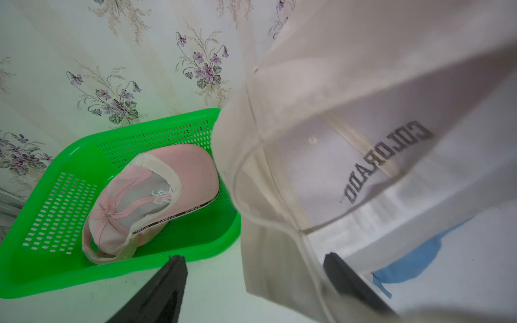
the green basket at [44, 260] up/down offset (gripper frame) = down 182 millimeters
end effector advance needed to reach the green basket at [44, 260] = 130 millimeters
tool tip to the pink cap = 344 millimeters
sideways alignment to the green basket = left 342 millimeters
